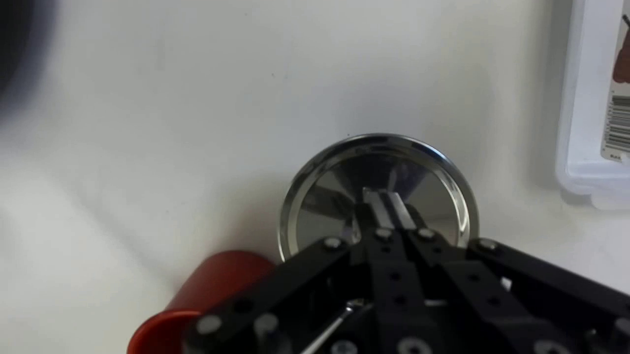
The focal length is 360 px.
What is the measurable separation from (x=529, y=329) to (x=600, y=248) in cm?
21.9

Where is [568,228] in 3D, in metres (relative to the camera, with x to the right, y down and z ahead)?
(0.168, 0.034, 0.240)

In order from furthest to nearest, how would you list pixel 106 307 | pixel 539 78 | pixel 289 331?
pixel 106 307
pixel 539 78
pixel 289 331

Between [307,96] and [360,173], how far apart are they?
7.8 cm

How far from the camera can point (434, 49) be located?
0.715 ft

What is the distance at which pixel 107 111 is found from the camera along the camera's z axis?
0.252 metres

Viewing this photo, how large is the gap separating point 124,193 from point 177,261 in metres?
0.065

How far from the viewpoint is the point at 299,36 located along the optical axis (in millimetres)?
224

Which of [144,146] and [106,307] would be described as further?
[106,307]

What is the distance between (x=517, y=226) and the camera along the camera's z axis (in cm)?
24.3

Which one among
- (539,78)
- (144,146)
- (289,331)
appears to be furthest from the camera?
(144,146)

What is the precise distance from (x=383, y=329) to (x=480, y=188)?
18.9 centimetres

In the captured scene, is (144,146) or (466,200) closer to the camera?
(466,200)

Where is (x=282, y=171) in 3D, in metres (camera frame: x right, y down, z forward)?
(-0.023, -0.005, 0.250)

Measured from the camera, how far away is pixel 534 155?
22.9 centimetres

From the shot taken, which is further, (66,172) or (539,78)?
(66,172)

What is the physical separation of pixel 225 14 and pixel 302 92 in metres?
0.067

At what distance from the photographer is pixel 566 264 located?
0.248 metres

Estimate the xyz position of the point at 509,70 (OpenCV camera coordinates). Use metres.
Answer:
(0.116, -0.065, 0.217)

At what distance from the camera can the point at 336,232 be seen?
0.615ft

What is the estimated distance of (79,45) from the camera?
240 millimetres

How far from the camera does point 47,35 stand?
9.48 inches

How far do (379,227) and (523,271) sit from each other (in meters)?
0.049
